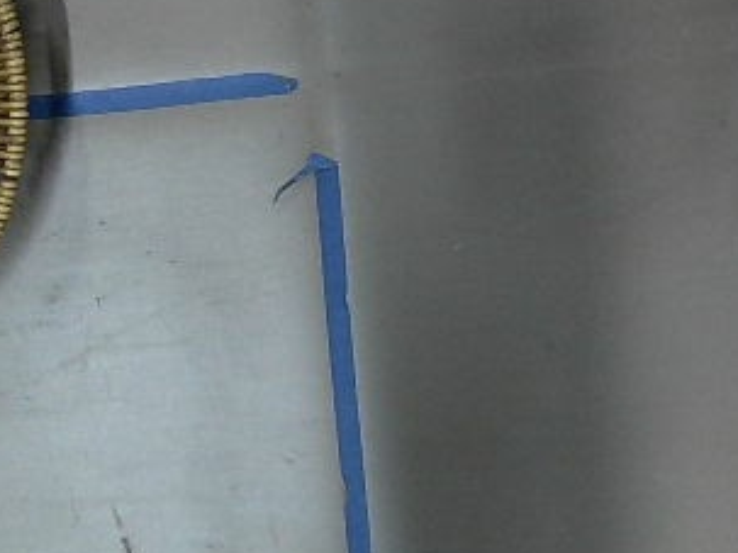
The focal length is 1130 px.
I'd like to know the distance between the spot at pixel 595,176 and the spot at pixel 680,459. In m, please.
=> I get 0.125 meters.
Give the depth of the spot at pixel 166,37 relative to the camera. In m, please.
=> Roughly 0.453 meters.
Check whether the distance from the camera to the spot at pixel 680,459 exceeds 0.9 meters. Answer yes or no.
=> No.
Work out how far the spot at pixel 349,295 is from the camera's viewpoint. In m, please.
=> Around 0.472 meters.
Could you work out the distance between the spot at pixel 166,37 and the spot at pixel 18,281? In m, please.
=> It's about 0.120 meters.
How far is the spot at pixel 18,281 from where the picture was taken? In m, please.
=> Somewhere near 0.466 meters.
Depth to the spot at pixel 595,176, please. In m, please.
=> It's about 0.468 meters away.
